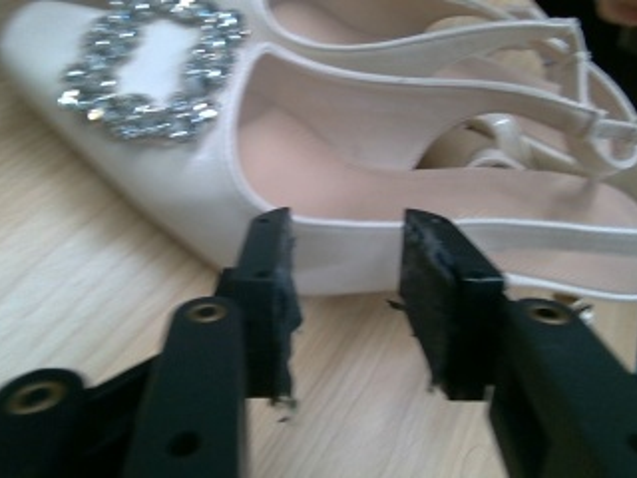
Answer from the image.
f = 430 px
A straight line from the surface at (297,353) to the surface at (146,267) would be 2.3 in long.
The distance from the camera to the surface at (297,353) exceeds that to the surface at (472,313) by 3.0 in.
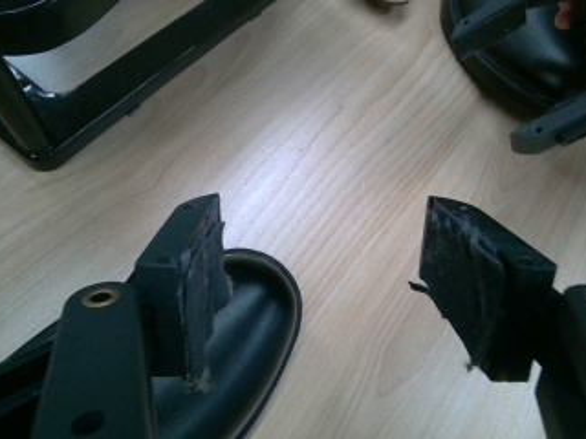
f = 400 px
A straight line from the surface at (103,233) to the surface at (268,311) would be 4.3 in long.
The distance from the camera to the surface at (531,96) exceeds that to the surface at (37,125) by 3.9 in.
